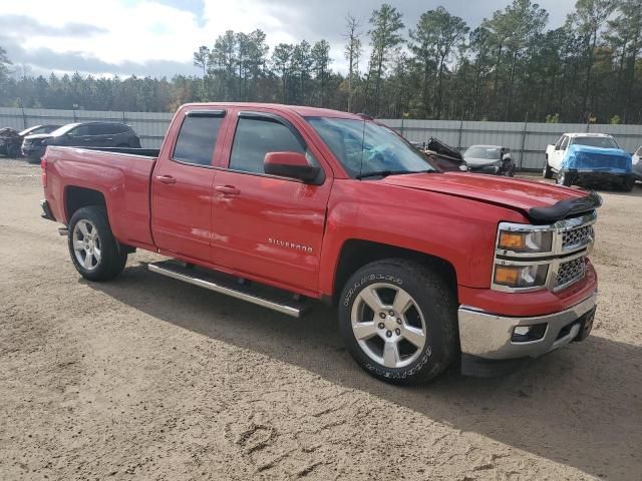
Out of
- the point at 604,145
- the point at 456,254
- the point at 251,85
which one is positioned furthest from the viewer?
the point at 251,85

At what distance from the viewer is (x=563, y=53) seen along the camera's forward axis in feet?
190

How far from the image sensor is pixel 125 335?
429 centimetres

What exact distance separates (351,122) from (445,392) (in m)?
2.41

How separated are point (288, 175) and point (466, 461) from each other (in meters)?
2.17

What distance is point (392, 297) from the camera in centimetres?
358

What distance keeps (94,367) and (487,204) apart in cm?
297

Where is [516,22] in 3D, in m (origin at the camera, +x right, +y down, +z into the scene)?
(22.03, -24.63, 57.47)

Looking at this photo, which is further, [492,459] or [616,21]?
[616,21]

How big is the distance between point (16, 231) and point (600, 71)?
62729 millimetres

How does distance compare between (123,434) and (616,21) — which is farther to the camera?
(616,21)

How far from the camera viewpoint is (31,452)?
2742mm

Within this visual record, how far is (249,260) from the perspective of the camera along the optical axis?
4.20 m

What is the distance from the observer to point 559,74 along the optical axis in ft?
194

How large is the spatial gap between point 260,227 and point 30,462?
2.15 m

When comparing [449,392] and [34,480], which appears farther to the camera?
[449,392]

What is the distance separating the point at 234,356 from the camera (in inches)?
156

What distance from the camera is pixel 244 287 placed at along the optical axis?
439 cm

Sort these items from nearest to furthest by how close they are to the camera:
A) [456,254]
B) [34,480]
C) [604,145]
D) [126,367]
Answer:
[34,480], [456,254], [126,367], [604,145]

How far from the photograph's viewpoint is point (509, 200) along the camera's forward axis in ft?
10.4

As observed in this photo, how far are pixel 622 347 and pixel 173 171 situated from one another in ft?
13.9

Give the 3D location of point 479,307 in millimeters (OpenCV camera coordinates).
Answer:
(974, 409, 3119)

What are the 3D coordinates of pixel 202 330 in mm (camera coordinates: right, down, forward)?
(-1038, 784, 4445)
